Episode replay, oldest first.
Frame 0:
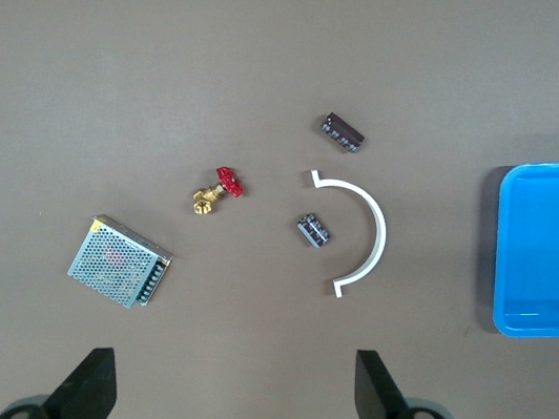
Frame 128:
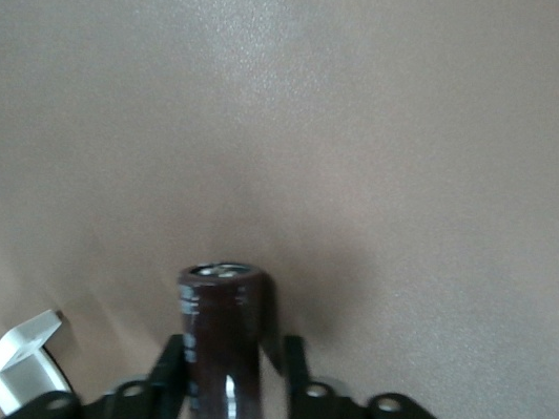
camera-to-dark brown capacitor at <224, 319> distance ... 12.9 centimetres.
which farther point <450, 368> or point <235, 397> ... Point <450, 368>.
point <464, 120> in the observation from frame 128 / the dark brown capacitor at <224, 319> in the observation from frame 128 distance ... 10.7 centimetres.
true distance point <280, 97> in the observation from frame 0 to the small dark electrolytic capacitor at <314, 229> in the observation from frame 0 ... 20.4 centimetres.
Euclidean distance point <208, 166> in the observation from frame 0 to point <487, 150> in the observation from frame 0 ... 42.1 centimetres.
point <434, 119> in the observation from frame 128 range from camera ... 14.7 centimetres.
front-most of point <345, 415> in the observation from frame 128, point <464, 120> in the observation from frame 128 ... Point <345, 415> in the observation from frame 128.
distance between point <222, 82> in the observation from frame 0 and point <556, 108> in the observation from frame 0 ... 49.7 centimetres.
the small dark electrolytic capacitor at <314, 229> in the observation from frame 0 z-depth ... 61.0 centimetres.
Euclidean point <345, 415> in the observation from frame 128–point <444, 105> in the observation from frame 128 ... 10.7 centimetres.
